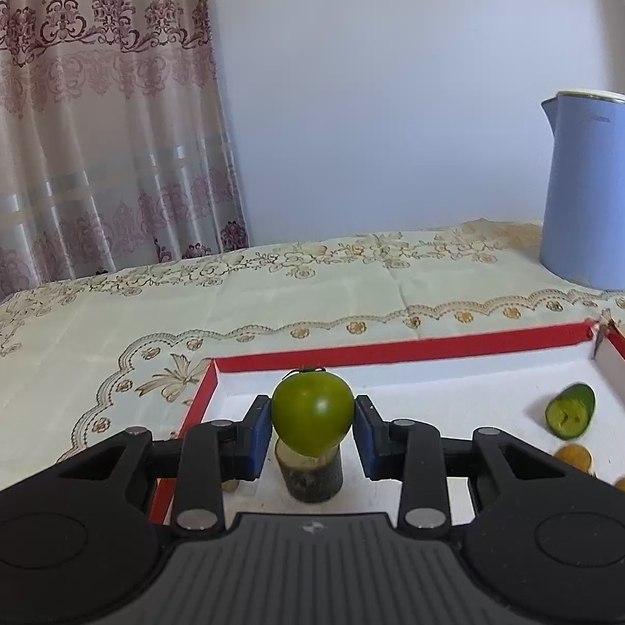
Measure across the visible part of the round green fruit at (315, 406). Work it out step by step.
True span ≈ 3.1 cm
Edges: (282, 440), (342, 380)
Span in pixels = √((342 - 282)² + (440 - 380)²) = 85 px
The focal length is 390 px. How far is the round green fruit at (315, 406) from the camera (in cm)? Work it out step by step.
Distance = focal length · true span / span in pixels = 390 · 3.1 / 85 = 14.2 cm
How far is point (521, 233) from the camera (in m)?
0.53
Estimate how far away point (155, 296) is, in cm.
47.3
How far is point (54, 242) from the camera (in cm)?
77.7
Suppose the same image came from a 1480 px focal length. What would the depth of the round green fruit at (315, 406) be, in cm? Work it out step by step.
Distance = focal length · true span / span in pixels = 1480 · 3.1 / 85 = 54.0 cm
